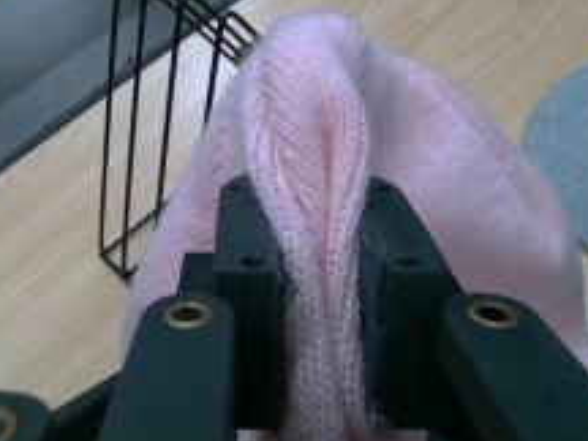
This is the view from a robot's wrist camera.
1. Pick the nearer of the point at (x=570, y=104) and the ribbed knit at (x=336, y=121).
the ribbed knit at (x=336, y=121)
2. depth from camera for the point at (x=289, y=96)
Report lengths in centimetres.
10.5 centimeters
3. Which of these two is further from the camera: the point at (x=303, y=330), the point at (x=123, y=243)?
the point at (x=123, y=243)
4. Tell me the distance from the viewpoint to the point at (x=191, y=404). Report lengths in centimetres.
5.7 centimeters
5. Distance from the point at (x=123, y=243) to the ribbed knit at (x=336, y=121)? Report lengths in centimetres.
32.7 centimeters
6. Estimate how far from the lens the point at (x=88, y=9) is. Report lengths in centimetres.
177.7 centimeters
